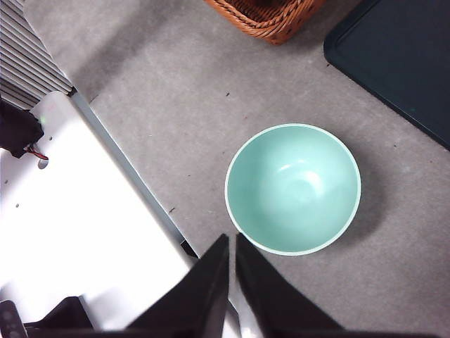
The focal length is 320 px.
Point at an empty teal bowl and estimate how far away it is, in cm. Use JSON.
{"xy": [293, 189], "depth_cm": 32.8}
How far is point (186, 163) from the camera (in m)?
0.382
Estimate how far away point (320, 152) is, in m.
0.306
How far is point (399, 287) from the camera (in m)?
0.278
